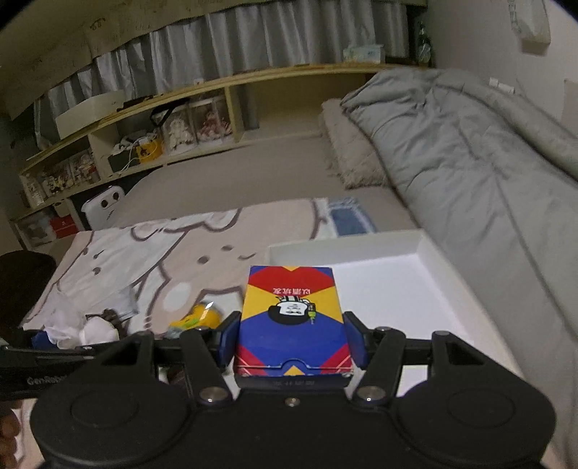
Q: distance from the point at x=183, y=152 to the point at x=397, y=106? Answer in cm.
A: 89.1
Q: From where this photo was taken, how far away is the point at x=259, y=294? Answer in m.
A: 0.143
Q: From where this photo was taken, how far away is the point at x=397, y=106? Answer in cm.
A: 61.2
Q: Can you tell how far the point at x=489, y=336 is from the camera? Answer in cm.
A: 26.7
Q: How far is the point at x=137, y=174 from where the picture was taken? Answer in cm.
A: 107.1
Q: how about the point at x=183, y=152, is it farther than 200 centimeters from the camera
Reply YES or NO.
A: NO
